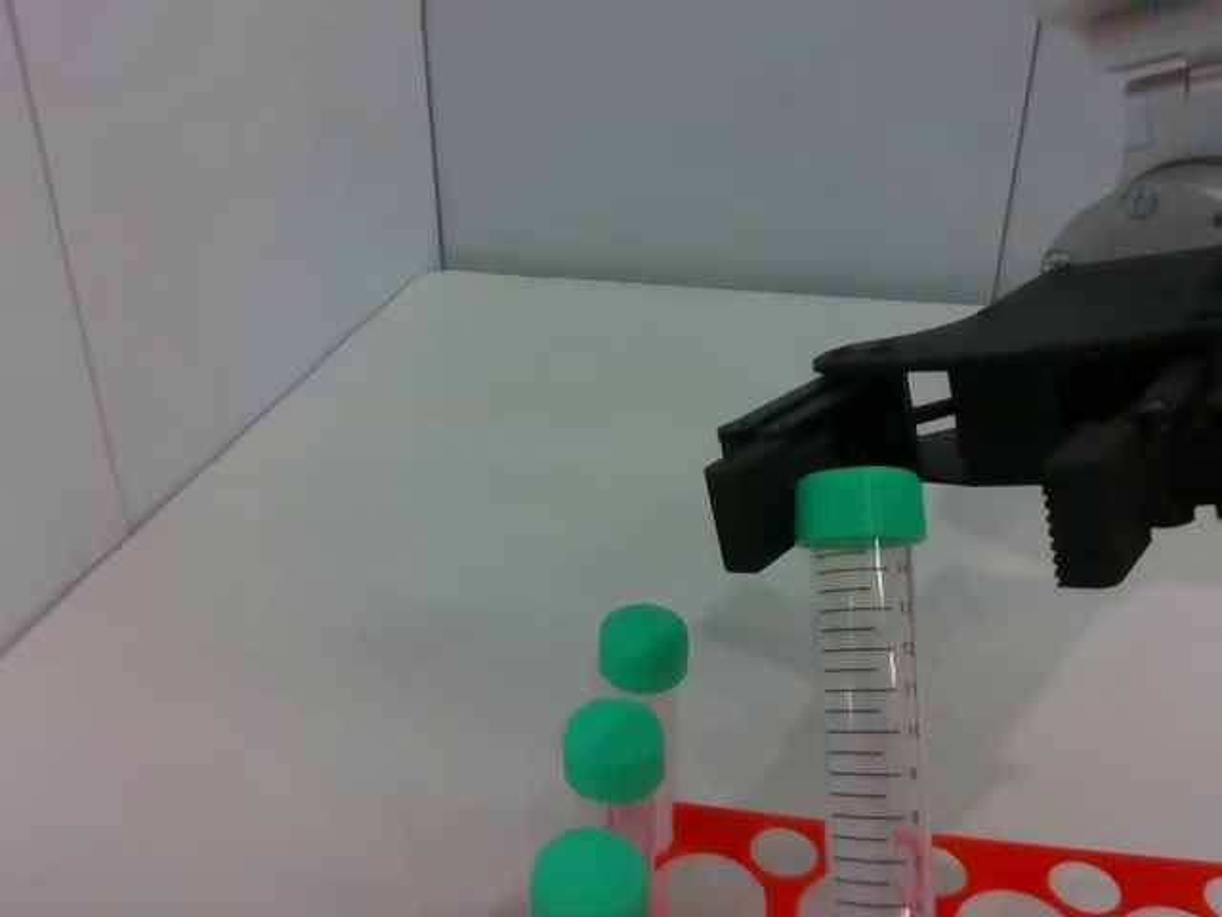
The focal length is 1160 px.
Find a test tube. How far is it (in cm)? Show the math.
Location: (587, 874)
Edge pixels: (533, 872), (648, 872)
Apparent size = 648 - 533 = 115 px
Physical size ≈ 2.0 cm
Distance from the camera = focal length * physical size / apparent size = 1160 * 2.0 / 115 = 20.2 cm
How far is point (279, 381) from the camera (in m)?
0.617
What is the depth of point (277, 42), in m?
0.561
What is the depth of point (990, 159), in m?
0.711
